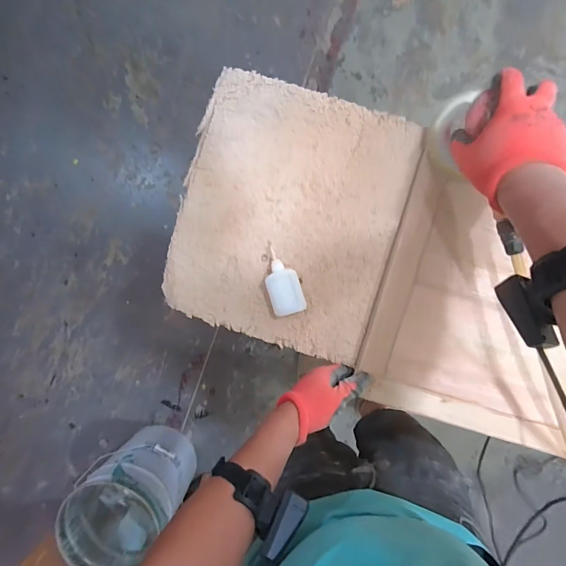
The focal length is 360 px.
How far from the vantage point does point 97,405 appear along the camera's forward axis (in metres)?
1.37

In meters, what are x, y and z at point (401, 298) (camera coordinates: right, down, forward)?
(0.165, 0.022, 0.508)

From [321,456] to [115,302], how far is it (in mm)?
1028

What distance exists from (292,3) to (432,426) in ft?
4.99

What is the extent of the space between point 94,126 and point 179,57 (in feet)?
1.26

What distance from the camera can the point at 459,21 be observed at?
46.29 inches

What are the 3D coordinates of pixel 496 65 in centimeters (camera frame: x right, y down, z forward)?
(69.4, -70.6, 118.0)

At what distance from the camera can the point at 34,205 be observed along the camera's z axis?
134.4 cm

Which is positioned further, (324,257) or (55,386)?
(55,386)

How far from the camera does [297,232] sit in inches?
20.39

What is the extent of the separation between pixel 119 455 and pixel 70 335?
49.0cm

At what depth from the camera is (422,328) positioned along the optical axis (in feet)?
1.67

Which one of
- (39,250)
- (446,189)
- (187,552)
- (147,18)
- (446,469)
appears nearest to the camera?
(187,552)

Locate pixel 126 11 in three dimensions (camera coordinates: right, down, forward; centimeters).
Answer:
(-53.2, -92.2, 123.3)

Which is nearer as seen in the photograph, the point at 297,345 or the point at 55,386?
the point at 297,345

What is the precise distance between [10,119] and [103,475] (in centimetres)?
124.5

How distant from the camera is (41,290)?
135.7cm

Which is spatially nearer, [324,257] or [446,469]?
[324,257]

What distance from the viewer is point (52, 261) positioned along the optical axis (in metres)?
1.34

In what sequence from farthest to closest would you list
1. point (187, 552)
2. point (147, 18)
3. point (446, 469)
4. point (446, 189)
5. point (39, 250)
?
point (39, 250) → point (147, 18) → point (446, 469) → point (446, 189) → point (187, 552)

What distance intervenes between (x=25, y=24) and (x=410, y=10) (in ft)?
4.28

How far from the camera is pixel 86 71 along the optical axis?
127.9 cm

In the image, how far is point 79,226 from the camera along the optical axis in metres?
1.34
